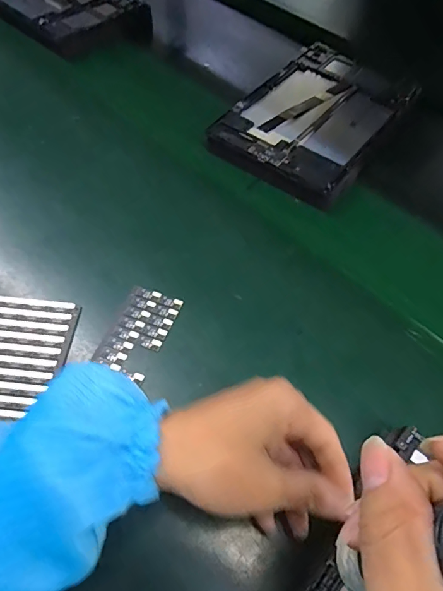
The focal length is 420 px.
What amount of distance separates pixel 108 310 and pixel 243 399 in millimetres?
165

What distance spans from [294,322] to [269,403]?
0.446ft

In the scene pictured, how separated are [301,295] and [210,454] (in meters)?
0.190

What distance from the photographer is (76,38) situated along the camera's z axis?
547 millimetres

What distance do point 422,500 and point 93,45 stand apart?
0.628 meters

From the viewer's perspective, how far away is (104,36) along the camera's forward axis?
1.887 ft

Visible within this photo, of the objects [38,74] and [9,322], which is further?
[38,74]

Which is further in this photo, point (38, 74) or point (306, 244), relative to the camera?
point (38, 74)

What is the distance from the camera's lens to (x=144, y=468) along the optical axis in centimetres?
20.0

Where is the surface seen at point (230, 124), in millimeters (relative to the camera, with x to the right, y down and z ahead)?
(10, -184, 458)

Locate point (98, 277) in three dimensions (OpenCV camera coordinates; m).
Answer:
(-0.106, -0.015, 0.365)

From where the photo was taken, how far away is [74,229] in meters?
0.386

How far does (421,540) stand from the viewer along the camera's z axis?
4.84 inches

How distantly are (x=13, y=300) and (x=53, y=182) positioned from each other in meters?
0.139

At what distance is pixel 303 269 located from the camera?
0.383 m

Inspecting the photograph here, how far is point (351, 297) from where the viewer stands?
37.1 centimetres

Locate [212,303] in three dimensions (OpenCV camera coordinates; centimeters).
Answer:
(-0.8, 0.7, 35.8)

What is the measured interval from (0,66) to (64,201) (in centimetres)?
27.4

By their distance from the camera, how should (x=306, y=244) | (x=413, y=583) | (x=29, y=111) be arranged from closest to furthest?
1. (x=413, y=583)
2. (x=306, y=244)
3. (x=29, y=111)

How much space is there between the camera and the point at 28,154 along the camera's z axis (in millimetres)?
448

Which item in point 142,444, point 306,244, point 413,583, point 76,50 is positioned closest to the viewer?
point 413,583

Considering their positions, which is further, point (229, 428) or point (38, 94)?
point (38, 94)

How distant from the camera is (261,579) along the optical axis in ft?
0.844
